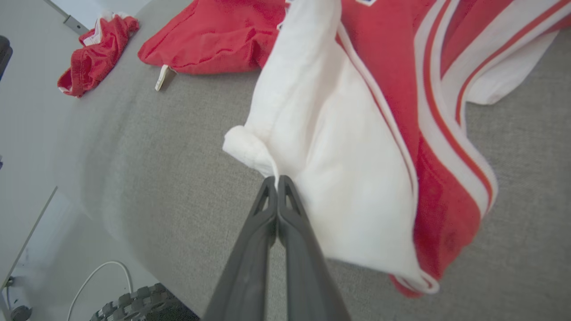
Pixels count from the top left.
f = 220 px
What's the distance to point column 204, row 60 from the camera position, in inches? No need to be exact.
8 in
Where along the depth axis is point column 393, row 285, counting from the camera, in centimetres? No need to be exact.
12 cm
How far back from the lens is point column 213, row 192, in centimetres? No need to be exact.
19 cm
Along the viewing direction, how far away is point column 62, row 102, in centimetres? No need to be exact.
86 cm
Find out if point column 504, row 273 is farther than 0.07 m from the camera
yes
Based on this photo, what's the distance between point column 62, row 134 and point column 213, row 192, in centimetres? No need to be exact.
42 cm
